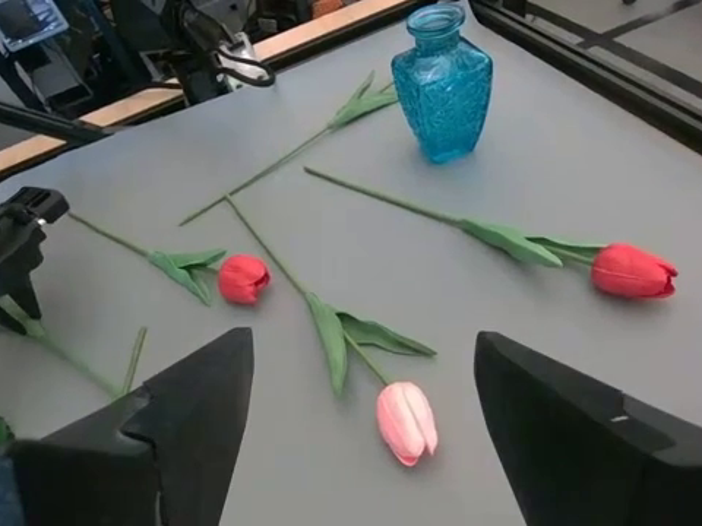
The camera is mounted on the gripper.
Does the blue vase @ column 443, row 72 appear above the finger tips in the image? Yes.
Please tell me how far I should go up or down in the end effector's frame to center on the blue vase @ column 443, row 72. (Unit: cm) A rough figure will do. 7 centimeters up.
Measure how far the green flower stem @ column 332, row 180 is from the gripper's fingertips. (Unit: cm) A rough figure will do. 38 centimeters.
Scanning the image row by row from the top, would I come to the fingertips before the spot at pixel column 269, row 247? No.
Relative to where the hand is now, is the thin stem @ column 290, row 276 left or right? Left.
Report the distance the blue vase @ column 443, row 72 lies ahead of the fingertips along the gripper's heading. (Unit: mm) 312 millimeters.
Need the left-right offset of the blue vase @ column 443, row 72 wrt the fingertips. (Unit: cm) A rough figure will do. 8 centimeters right.
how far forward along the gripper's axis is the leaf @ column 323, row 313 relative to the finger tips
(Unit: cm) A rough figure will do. 22 centimeters.
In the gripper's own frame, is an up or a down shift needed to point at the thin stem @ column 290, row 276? Down.
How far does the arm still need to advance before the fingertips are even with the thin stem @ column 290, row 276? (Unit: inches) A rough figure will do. 11 inches.
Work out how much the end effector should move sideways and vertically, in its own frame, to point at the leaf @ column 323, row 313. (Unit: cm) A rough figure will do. 1 centimeter left / 10 centimeters down.
